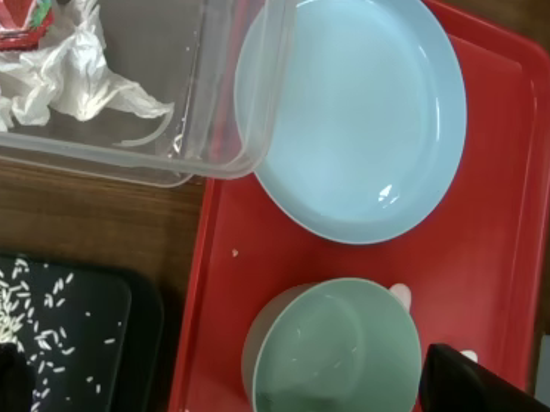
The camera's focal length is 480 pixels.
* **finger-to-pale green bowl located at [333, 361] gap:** 26.2 cm
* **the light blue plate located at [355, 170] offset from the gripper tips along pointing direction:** 24.5 cm
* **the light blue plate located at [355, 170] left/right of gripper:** right
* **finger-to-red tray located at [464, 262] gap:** 34.5 cm
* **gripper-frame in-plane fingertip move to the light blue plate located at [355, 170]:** 9.1 cm right / 5.9 cm down
